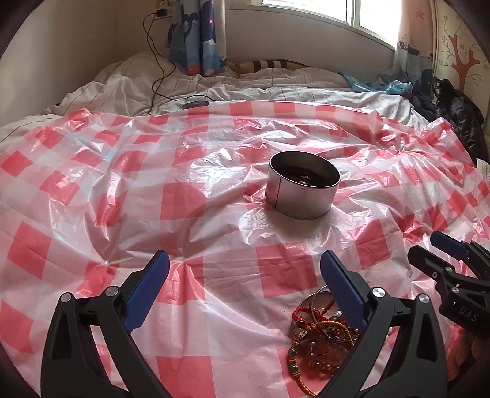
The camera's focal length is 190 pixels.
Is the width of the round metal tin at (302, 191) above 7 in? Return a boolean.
false
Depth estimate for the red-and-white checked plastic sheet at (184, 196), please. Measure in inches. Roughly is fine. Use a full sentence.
Relative to the camera, the red-and-white checked plastic sheet at (184, 196) sits at a depth of 9 in.
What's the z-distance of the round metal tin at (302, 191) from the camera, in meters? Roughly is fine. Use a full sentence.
In camera coordinates, the round metal tin at (302, 191) has a depth of 0.21 m.
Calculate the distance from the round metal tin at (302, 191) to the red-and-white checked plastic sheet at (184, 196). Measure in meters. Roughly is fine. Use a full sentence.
The Euclidean distance from the round metal tin at (302, 191) to the red-and-white checked plastic sheet at (184, 196) measures 0.14 m.
